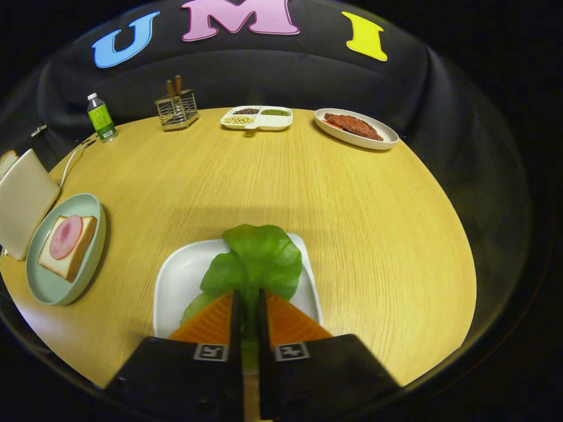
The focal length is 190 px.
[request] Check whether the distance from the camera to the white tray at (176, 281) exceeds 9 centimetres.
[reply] yep
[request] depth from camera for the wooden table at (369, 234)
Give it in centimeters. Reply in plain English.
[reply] Roughly 21.1 centimetres from the viewpoint.
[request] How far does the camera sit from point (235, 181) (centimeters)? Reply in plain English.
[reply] I'd estimate 25.8 centimetres.
